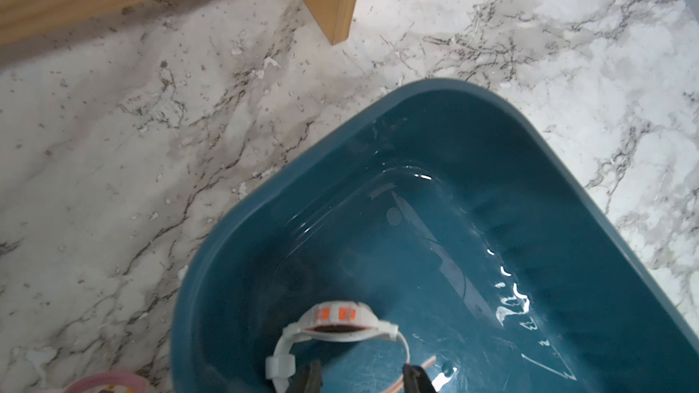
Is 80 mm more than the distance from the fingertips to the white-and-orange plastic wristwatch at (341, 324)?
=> Yep
